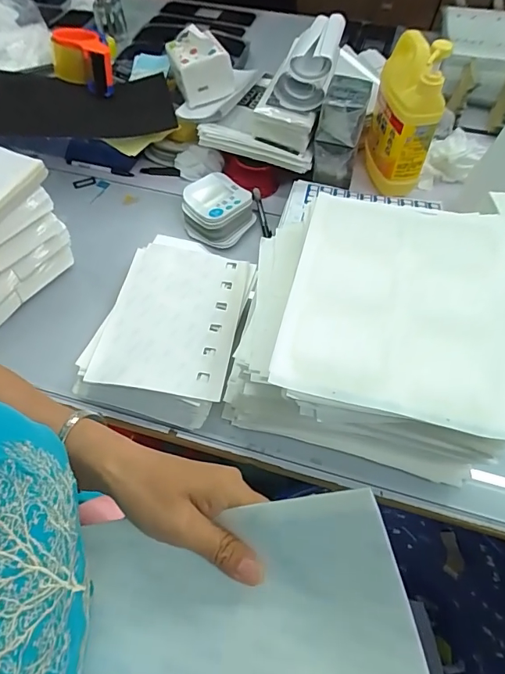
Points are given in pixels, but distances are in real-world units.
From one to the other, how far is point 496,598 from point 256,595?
619 mm

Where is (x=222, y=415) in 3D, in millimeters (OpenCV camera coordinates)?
(-38, 98, 557)

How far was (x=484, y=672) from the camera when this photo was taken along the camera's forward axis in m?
0.753

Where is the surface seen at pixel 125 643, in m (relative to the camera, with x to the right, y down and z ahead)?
(-0.081, 0.195, 0.283)

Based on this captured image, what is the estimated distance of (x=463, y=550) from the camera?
27.63 inches

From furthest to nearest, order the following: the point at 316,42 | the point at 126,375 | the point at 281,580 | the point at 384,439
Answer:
the point at 316,42, the point at 126,375, the point at 384,439, the point at 281,580

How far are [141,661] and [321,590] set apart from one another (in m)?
0.123

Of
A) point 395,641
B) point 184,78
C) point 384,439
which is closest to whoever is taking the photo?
point 395,641

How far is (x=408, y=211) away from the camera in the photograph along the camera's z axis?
0.515 meters

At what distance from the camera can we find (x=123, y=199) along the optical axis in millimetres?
761

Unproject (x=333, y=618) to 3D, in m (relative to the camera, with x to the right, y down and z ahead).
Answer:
(0.047, 0.162, 0.257)

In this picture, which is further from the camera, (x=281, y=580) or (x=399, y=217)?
(x=399, y=217)

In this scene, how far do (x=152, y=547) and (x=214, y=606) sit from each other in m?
0.057

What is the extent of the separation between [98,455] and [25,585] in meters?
0.094

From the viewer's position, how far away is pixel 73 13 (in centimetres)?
101.7

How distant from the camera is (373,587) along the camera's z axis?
0.814 feet

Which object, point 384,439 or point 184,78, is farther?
point 184,78

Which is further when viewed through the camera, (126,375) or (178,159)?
(178,159)

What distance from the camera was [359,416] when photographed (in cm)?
40.6

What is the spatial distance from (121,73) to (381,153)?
1.601 feet

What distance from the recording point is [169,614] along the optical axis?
0.283m

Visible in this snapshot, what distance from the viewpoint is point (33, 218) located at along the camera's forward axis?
0.582m

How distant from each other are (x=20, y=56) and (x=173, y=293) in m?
0.575
